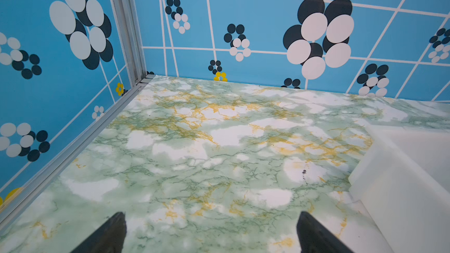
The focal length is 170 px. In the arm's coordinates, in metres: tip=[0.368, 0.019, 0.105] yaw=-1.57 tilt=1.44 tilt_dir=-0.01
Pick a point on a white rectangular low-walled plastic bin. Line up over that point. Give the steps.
White rectangular low-walled plastic bin: pixel (400, 177)
Where the gripper would land: below the image
Offset right in the image ~ 0.177 m
Offset up in the image ~ 0.053 m
Image right, in the arm's axes = (cos(yaw), sin(yaw)) = (cos(-1.57), sin(-1.57)) = (0.001, -1.000)
Image up, in the arm's axes = (-sin(yaw), cos(yaw)) = (1.000, 0.001)
Move = offset right * image right + offset up * image up = 0.177 * (0.001, -1.000) + 0.053 * (1.000, 0.001) = (0.053, -0.177) m
New position = tip + move = (0.368, 0.019) + (0.053, -0.177) = (0.421, -0.158) m
Distance to move = sqrt(0.053**2 + (-0.177)**2) = 0.185 m
Lined up before moving (within 0.02 m)? 0.185 >= 0.02, so no
